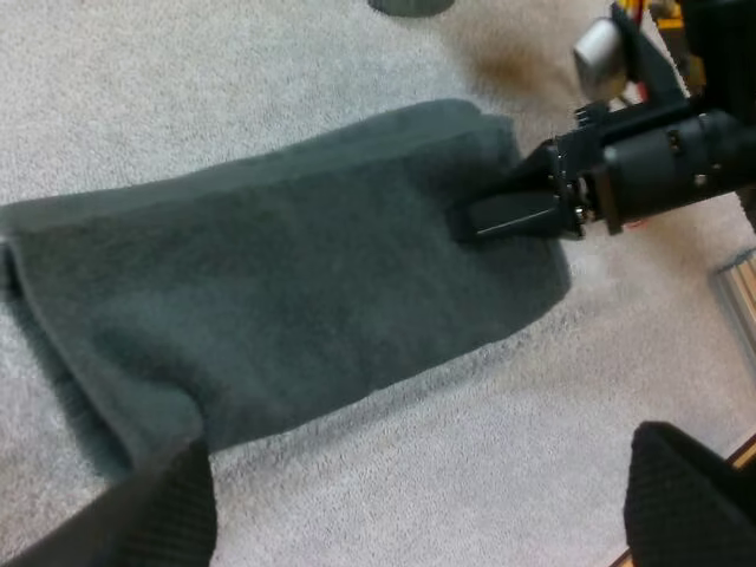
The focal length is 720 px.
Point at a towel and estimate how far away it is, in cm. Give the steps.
Position in the image: (297, 320)
Opposite edges: (248, 159), (323, 415)
Apparent size = √((323 - 248)² + (415 - 159)²) = 267 px
True size ≈ 14.4 cm
Distance from the camera = focal length · true size / apparent size = 720 · 14.4 / 267 = 38.8 cm
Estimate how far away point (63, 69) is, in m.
0.35
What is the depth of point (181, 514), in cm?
8.4
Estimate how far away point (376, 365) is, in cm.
39.5
